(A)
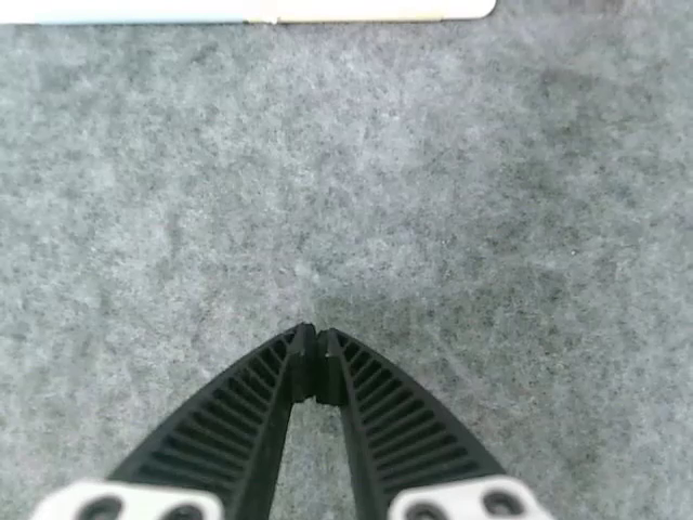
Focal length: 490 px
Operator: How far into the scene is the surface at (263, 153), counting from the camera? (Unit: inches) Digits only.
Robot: 6.4
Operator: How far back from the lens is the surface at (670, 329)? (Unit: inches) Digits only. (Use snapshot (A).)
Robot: 6.2
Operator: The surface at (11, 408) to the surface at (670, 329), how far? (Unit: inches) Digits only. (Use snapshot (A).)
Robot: 8.2
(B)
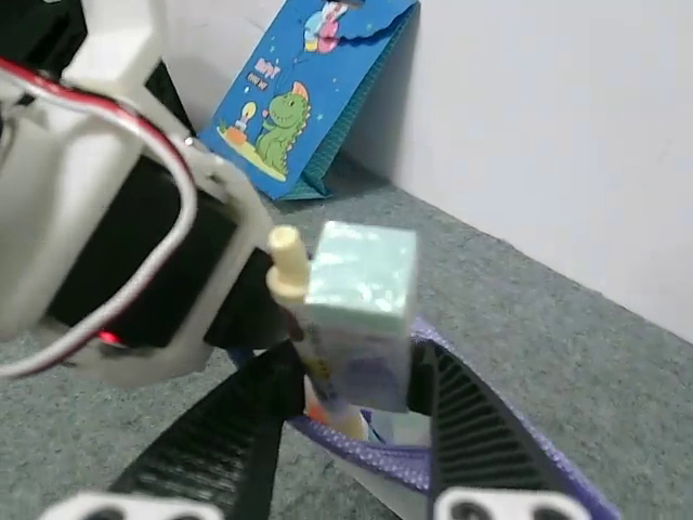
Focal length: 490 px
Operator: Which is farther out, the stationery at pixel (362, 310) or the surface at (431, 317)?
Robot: surface at (431, 317)
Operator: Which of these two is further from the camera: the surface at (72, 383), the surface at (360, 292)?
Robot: surface at (72, 383)
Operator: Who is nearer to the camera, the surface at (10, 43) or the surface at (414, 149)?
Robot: surface at (414, 149)
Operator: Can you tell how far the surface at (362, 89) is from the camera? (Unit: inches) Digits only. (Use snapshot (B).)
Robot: 22.1
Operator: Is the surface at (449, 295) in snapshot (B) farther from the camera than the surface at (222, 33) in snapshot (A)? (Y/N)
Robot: Y
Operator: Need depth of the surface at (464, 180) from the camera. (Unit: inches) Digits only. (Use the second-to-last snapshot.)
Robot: 6.3
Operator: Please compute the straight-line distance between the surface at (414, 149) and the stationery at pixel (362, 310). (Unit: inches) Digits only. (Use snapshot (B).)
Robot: 20.8
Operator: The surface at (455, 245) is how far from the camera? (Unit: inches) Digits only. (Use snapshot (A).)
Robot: 6.2
